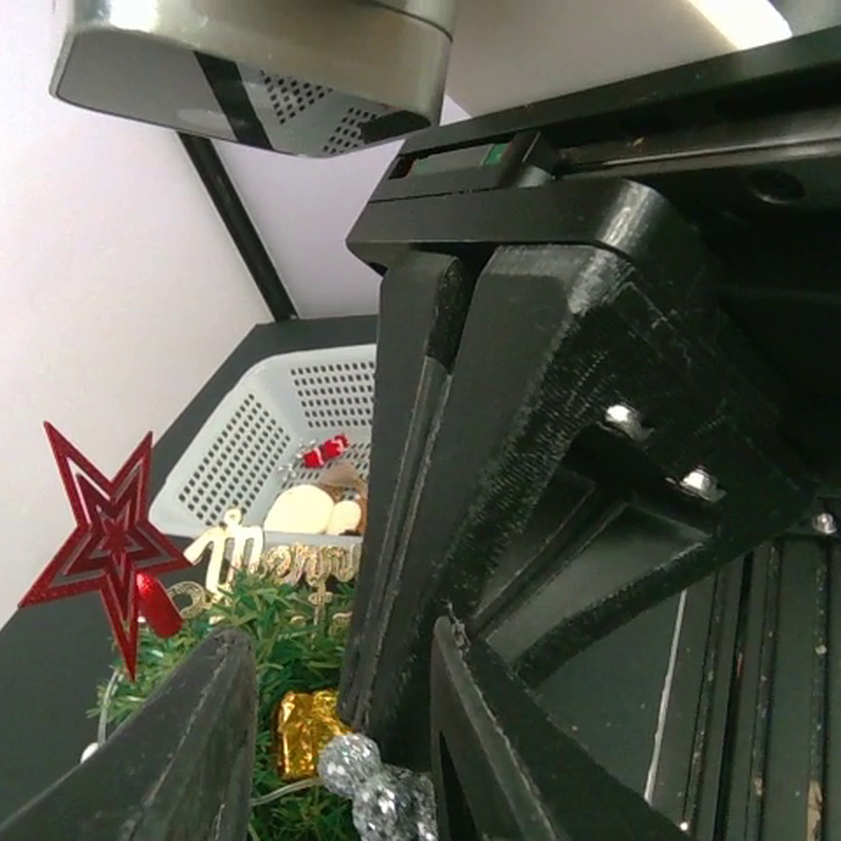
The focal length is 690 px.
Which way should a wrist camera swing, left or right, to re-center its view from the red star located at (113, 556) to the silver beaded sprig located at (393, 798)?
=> right
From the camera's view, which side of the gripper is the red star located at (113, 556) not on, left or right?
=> right
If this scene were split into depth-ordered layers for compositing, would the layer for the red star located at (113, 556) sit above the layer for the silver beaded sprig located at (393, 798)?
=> no
